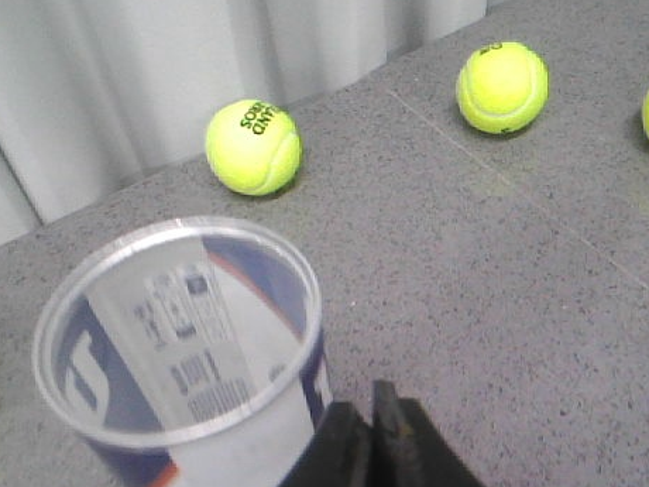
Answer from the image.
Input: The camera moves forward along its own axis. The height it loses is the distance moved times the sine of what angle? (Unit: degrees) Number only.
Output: 48
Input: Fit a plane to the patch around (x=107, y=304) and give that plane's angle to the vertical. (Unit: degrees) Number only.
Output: 7
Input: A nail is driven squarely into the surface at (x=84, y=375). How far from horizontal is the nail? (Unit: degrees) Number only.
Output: 10
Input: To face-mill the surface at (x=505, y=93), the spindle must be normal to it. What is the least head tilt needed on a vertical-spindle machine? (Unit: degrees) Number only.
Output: 53
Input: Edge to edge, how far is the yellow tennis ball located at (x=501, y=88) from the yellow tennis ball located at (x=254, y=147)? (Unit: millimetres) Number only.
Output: 126
